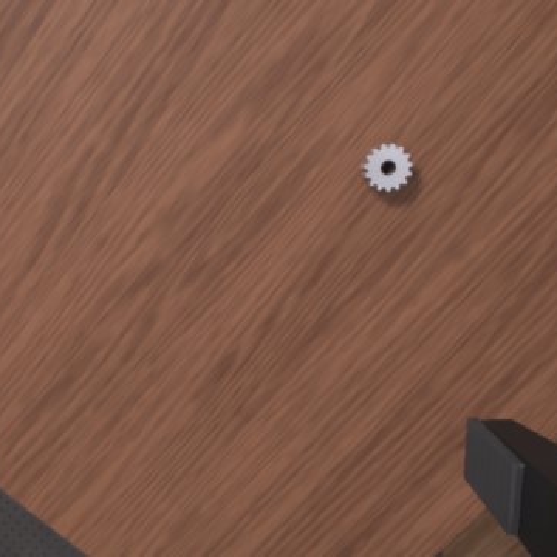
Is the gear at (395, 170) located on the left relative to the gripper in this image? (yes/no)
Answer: No.
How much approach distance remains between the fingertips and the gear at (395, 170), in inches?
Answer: Approximately 7.5 in.
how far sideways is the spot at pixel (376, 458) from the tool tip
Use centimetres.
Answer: Right by 8.6 cm.
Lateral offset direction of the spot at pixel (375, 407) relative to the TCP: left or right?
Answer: Right.
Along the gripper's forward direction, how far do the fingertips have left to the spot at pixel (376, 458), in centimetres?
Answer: Approximately 20.5 cm.
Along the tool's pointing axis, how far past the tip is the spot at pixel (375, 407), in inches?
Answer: Approximately 8.1 in.
